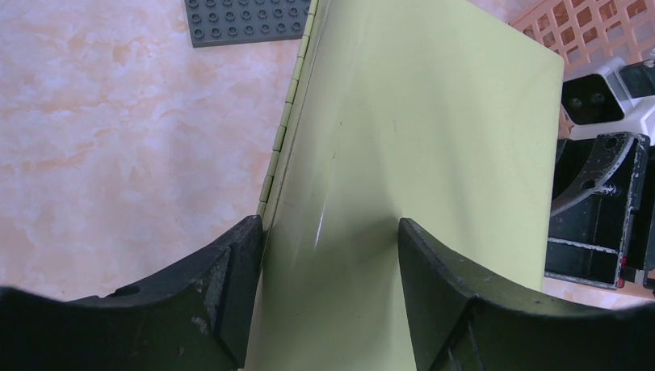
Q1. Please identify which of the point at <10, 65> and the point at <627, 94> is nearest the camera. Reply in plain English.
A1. Closer: the point at <627, 94>

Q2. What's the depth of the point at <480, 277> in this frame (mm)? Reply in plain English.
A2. The depth is 84 mm.

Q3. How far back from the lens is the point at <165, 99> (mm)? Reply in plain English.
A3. I'd estimate 326 mm.

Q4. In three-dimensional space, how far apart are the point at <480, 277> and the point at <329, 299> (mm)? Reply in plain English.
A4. roughly 72 mm

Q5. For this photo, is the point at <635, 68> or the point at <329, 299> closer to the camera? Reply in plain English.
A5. The point at <329, 299>.

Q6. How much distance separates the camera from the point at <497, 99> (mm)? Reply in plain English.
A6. Approximately 180 mm.

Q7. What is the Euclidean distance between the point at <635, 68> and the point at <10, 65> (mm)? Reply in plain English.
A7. About 493 mm.

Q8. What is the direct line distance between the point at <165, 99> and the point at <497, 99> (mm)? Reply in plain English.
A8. The distance is about 284 mm.

